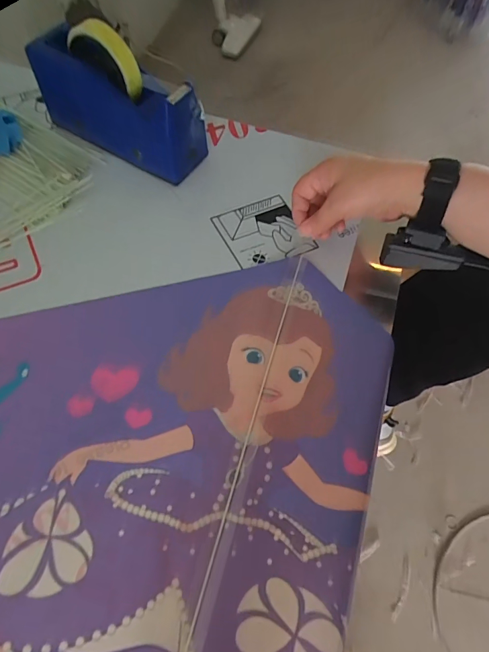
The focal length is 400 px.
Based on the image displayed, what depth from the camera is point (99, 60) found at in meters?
0.43

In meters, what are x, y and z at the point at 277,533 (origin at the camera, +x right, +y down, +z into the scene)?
(0.026, 0.163, 0.313)

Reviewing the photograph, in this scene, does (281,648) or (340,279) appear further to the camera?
(340,279)

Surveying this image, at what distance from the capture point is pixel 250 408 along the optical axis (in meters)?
0.36

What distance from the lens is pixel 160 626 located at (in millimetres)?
283

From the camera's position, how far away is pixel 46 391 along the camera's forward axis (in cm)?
36.6

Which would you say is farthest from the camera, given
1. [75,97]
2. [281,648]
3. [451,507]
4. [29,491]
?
[451,507]

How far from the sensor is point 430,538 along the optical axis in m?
0.72

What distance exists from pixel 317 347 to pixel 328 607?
21.0cm

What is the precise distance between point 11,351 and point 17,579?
192 millimetres

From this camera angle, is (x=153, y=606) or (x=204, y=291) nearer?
(x=153, y=606)

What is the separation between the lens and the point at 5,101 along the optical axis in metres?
0.54

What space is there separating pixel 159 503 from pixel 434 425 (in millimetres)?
662

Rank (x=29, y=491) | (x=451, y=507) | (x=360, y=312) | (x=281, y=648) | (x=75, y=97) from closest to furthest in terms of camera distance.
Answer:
(x=281, y=648)
(x=29, y=491)
(x=360, y=312)
(x=75, y=97)
(x=451, y=507)

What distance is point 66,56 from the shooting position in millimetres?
433

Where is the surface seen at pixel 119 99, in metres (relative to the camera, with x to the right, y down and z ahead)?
(-0.134, -0.243, 0.427)

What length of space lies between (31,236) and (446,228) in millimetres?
424

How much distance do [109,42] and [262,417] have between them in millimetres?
406

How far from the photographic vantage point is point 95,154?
49.8 centimetres

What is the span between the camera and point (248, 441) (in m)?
0.34

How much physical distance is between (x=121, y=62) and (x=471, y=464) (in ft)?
2.83

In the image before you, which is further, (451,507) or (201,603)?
(451,507)

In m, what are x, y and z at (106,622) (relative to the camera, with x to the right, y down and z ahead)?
(-0.099, 0.212, 0.285)
